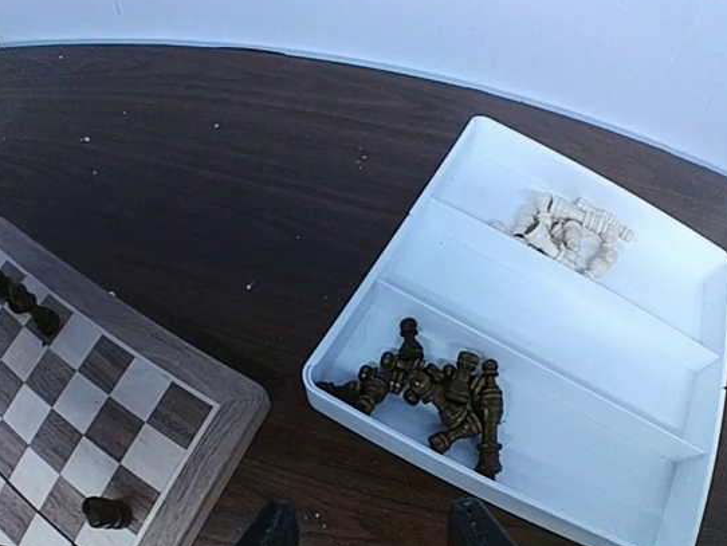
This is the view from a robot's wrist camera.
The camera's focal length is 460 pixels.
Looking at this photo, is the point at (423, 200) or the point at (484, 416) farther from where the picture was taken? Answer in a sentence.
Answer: My answer is the point at (423, 200).
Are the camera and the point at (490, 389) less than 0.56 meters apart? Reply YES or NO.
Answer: YES
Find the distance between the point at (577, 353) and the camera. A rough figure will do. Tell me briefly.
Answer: Maybe 0.30 meters.
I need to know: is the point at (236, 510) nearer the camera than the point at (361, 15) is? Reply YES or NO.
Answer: YES
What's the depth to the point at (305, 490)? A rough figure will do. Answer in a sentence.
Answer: The camera is 0.25 meters from the point at (305, 490).
